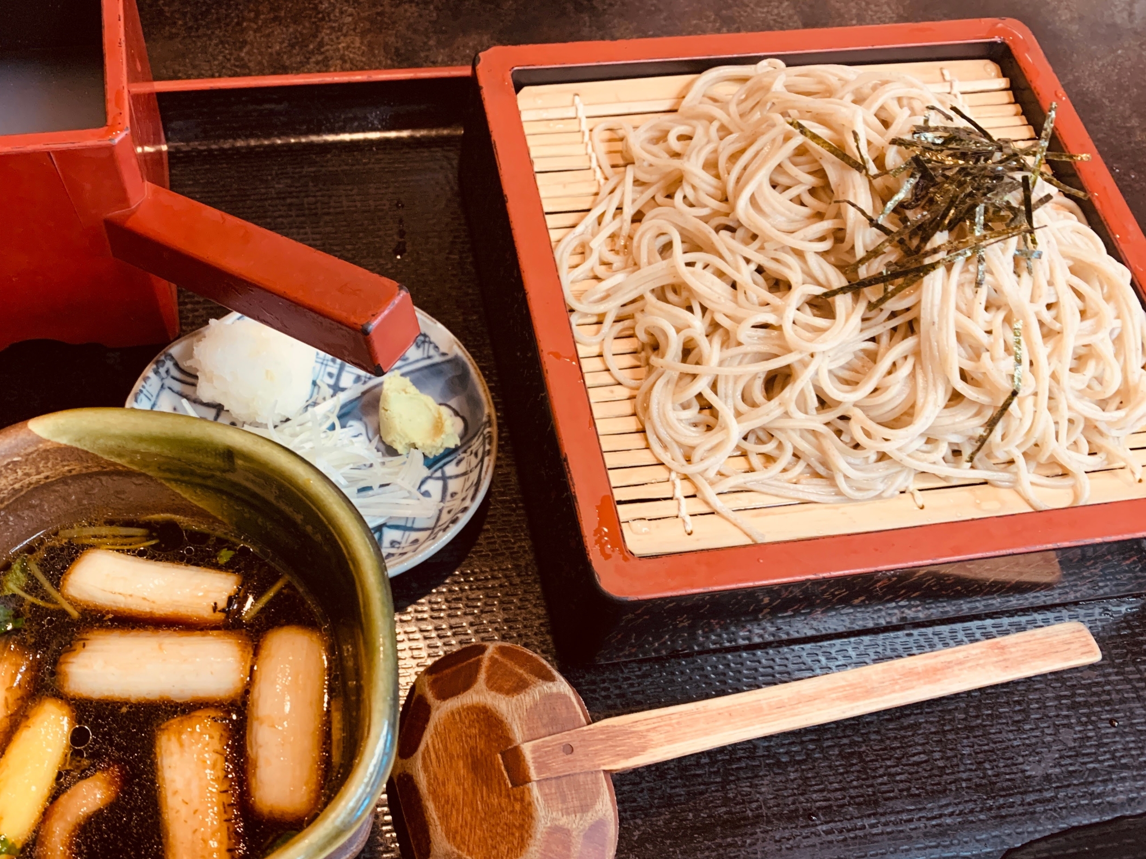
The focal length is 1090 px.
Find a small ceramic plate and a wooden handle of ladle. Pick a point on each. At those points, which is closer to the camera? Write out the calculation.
Small ceramic plate: at (337, 378), depth ~ 33.5 cm
Wooden handle of ladle: at (799, 704), depth ~ 28.5 cm
Depths: 28.5 < 33.5
Closer to the camera: wooden handle of ladle
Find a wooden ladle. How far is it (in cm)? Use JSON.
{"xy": [554, 764], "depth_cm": 27.1}
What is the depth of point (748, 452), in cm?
31.8
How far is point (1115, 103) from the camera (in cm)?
44.6
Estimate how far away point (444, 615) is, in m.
0.32
